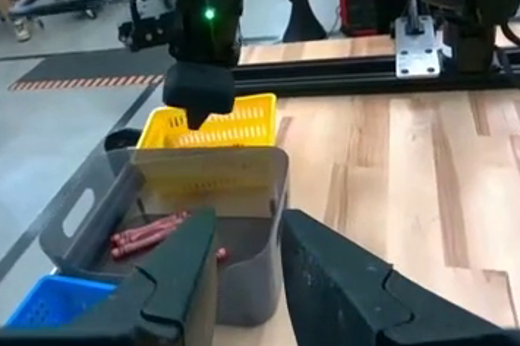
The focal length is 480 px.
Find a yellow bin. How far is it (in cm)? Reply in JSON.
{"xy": [242, 128], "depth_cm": 56.8}
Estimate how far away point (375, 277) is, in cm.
7.2
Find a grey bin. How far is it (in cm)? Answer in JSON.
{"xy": [135, 185], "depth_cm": 51.5}
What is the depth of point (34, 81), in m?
3.32
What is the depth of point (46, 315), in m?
0.38
